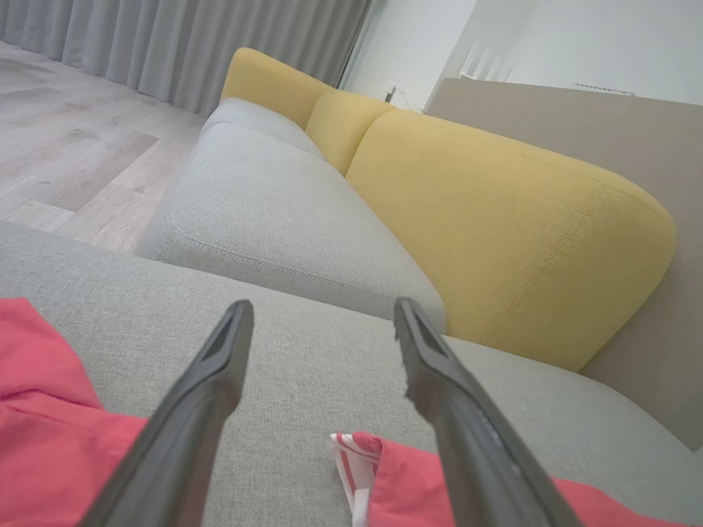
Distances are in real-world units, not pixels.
Estimate the distance that separates point 701,285 and point 194,505. Roughly is fine.
92 centimeters.
How far from the camera would you say point 100,454 is? Roughly is fine.
14 centimeters.
How much distance separates the camera from point 33,459? Roughly is fine.
12 centimeters.
Which sits closer to the camera, point 593,419 or point 264,454, in this frame?
Point 264,454.
How far off is point 430,412 from point 33,459? Roughly is fine.
15 centimeters.
What's the distance to point 194,505 from the camera position? Roughly is fine.
6 centimeters.
distance from camera to point 430,412? Roughly is fine.
8 centimeters.
How far into the scene is point 701,285, counting from the camera? Roughly is fine.
68 centimeters.
